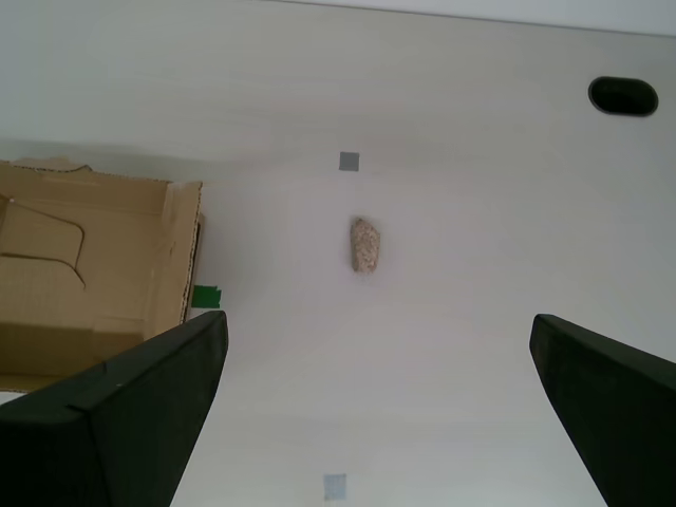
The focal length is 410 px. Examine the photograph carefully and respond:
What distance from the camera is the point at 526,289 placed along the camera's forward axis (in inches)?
19.96

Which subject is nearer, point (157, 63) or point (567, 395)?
point (567, 395)

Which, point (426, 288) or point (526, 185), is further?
point (526, 185)

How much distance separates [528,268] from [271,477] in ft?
1.264

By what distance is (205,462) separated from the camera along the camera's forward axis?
1.443ft

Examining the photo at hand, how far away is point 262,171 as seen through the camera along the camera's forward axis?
51.6cm

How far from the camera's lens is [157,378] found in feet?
0.245

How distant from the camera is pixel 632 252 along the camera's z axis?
1.728 ft

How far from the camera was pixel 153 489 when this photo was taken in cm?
7.5

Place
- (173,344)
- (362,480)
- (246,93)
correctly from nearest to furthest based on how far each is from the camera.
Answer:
1. (173,344)
2. (362,480)
3. (246,93)

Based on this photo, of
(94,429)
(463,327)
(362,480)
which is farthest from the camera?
(463,327)

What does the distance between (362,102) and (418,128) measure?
0.267ft

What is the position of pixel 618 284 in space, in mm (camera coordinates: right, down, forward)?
(343, 36, 516)

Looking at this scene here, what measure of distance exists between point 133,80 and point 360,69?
0.297 metres

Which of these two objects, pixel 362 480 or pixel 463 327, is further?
pixel 463 327

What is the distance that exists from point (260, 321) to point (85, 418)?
0.428m

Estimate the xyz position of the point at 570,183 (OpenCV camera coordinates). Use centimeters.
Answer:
(29.8, -9.6, 54.3)

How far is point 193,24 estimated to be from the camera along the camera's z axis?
0.555 m

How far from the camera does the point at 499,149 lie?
54.6 centimetres

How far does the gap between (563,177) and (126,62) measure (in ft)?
1.947

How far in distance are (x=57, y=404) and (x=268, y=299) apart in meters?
0.427

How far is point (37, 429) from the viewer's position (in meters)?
0.050

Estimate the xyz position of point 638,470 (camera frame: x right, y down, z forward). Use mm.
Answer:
(53, 38, 74)
